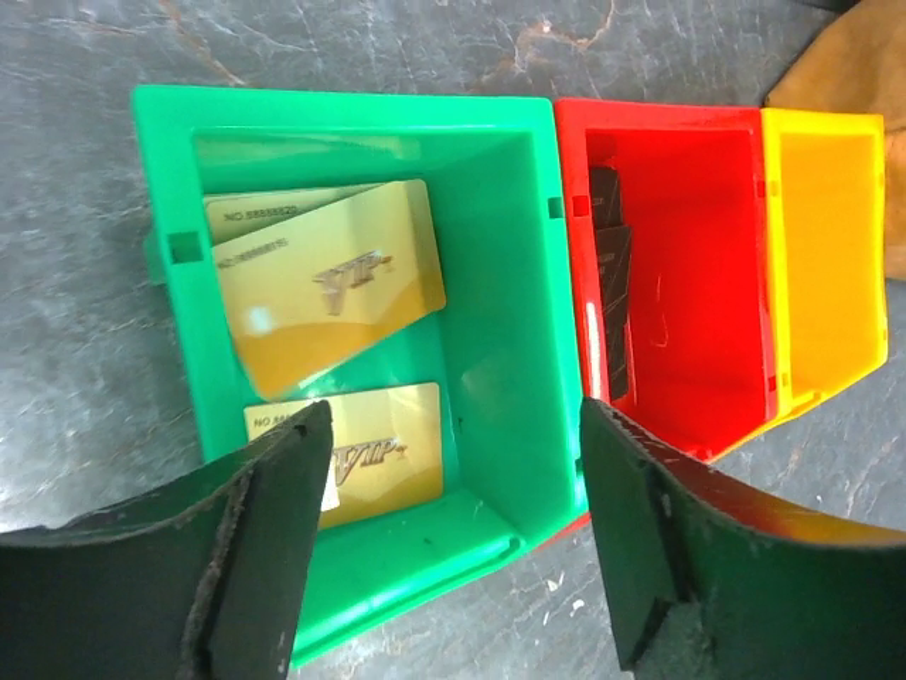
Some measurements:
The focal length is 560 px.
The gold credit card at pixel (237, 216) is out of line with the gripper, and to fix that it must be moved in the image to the right.
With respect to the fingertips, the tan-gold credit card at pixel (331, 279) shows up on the left side of the frame.
